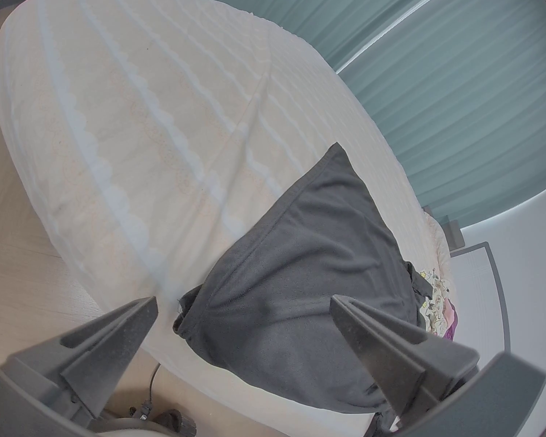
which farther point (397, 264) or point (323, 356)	Point (397, 264).
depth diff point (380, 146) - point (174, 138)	0.69 m.
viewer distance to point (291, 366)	0.15 m.
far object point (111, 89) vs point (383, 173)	Point (383, 173).
